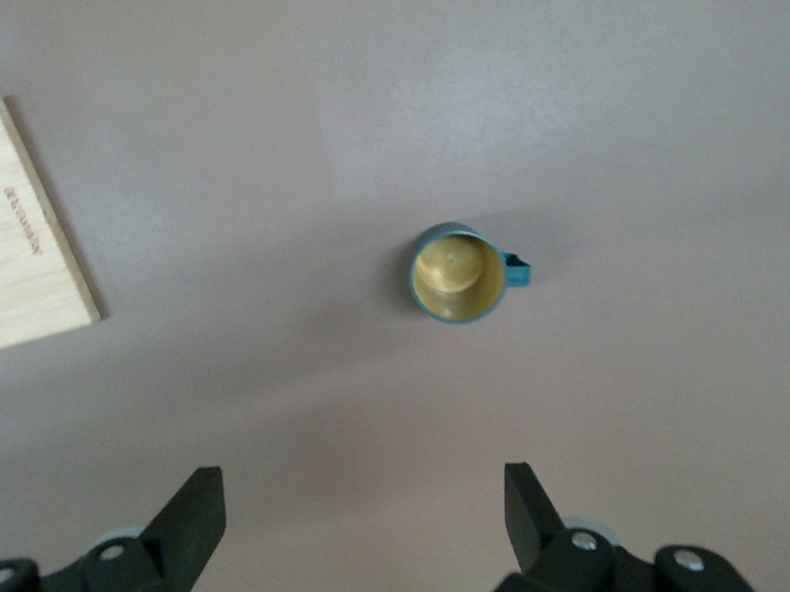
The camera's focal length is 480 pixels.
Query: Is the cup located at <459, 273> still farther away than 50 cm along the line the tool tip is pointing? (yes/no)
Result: no
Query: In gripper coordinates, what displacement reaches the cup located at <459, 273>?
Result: right 7.8 cm, up 4.7 cm, forward 33.6 cm
